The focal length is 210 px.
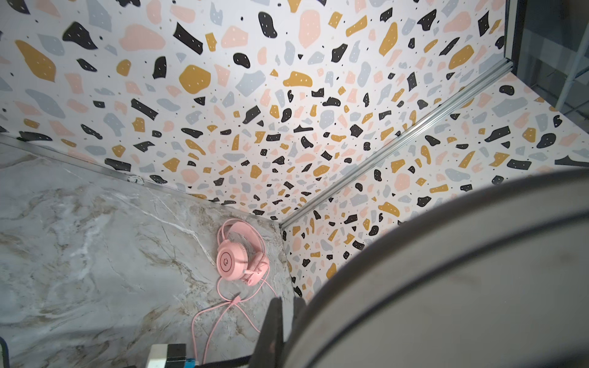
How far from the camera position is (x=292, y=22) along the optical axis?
0.42 meters

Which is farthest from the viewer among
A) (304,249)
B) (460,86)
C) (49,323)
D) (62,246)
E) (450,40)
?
(304,249)

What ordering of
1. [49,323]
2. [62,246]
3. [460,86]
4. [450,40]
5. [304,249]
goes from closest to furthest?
[49,323], [62,246], [450,40], [460,86], [304,249]

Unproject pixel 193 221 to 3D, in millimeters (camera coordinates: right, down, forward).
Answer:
(-306, 83, 651)

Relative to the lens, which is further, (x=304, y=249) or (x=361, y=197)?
(x=304, y=249)

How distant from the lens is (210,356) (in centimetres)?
49.9

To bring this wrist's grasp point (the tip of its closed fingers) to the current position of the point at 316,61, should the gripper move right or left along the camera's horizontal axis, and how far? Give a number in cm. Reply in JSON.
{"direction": "right", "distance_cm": 6.1}

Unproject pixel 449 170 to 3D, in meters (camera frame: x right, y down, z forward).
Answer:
(0.510, -0.071, 0.663)

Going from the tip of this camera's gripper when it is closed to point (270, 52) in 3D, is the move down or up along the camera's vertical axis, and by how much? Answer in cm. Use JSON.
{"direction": "up", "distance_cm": 33.8}

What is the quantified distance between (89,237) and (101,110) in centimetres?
25.7

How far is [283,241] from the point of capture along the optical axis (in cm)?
101.4

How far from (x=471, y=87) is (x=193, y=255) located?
99.2 cm

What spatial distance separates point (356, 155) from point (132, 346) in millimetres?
800

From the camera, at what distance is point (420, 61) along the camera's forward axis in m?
0.56

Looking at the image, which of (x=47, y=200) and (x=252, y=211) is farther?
(x=252, y=211)

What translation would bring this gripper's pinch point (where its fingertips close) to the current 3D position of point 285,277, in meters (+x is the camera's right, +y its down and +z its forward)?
(-0.020, 0.268, 0.742)

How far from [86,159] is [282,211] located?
67.0 cm

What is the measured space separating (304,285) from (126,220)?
66.4 cm

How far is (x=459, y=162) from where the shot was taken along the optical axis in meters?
0.65

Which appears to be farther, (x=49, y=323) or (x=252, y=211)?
(x=252, y=211)

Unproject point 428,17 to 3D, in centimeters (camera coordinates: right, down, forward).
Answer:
(32.2, -38.6, 48.5)

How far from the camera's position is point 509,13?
0.53 m

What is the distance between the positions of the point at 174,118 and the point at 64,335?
0.44 meters

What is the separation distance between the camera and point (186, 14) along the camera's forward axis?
369mm

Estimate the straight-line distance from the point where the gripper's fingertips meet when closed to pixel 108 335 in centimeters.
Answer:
49.6

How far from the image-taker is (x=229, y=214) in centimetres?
77.9

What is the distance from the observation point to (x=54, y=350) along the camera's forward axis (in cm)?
33.5
